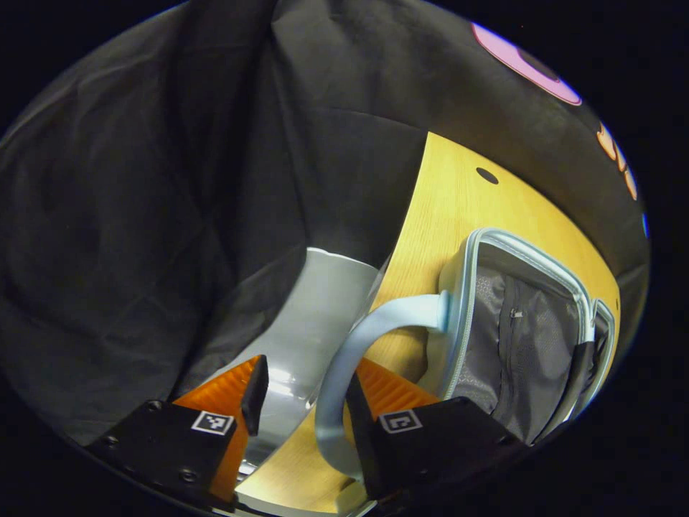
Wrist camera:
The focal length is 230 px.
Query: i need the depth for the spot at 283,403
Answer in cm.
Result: 65.6 centimeters
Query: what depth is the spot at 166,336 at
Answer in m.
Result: 0.359 meters
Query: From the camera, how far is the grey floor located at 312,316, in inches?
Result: 32.8 inches
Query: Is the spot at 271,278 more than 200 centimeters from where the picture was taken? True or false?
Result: false
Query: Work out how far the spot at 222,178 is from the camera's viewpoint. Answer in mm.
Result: 368 millimeters
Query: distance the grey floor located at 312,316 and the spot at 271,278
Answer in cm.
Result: 22.9 centimeters
